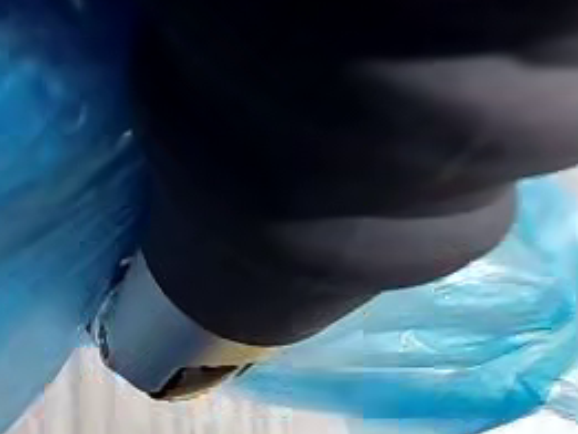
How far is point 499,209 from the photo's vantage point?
82 mm

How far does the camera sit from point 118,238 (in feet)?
0.319

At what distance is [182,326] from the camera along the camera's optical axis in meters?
0.099

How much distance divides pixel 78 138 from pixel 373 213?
37 mm

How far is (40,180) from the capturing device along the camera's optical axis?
0.267ft

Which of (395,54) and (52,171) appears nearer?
(395,54)

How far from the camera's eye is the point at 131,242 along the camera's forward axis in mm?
99

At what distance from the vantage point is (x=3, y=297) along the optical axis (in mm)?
90

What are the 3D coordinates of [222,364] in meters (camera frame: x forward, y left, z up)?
(0.107, 0.011, -0.024)

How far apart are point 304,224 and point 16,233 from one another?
39 mm

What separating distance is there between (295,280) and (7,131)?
4.0 cm

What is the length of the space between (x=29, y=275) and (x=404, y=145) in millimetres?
56

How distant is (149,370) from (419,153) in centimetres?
6.5

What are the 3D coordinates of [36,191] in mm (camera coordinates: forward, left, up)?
(82, 32, 3)

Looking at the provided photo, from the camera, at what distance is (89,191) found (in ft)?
0.286

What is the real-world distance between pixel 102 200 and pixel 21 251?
0.013m

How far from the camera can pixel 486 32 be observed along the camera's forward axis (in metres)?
0.058

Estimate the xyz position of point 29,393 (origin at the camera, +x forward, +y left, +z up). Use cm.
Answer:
(10.8, 4.5, -3.0)

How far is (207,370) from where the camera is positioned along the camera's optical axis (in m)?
0.110
